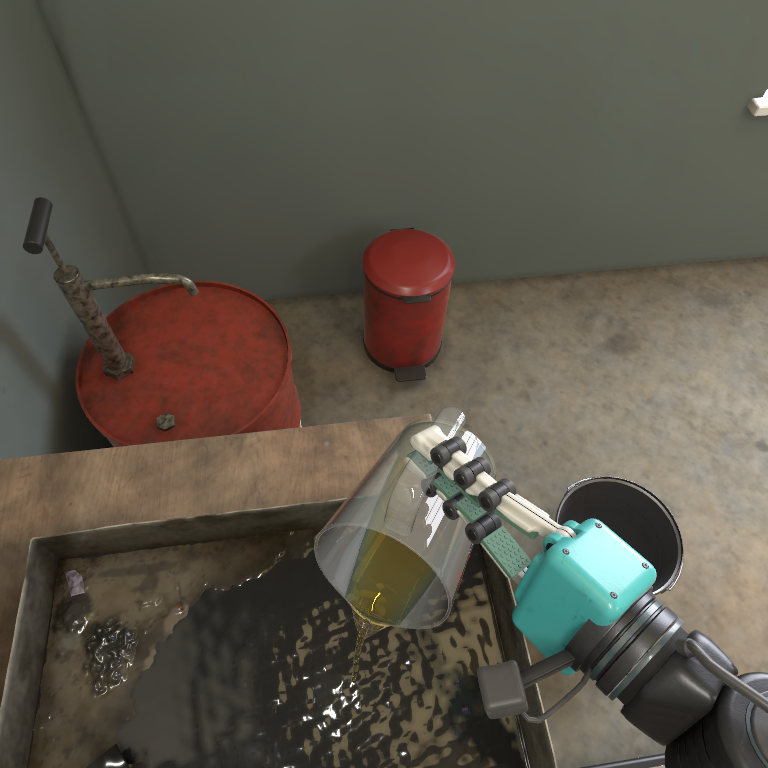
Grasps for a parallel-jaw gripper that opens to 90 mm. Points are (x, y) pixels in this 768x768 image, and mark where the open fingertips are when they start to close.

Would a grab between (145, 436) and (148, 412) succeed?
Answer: No

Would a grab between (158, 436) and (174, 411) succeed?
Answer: Yes

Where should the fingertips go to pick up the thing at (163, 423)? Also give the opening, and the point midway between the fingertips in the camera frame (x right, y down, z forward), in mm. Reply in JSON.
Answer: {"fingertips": [[151, 431], [181, 416]], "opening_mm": 55, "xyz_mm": [-380, 69, 1078]}

